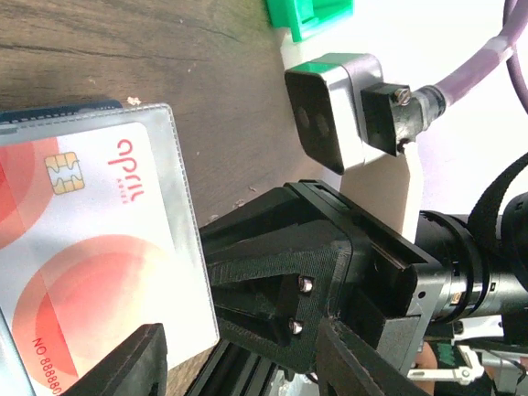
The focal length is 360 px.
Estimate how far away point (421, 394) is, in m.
0.06
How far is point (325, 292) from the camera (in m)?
0.14
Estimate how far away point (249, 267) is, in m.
0.14
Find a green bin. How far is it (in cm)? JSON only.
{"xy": [302, 11], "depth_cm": 33.6}
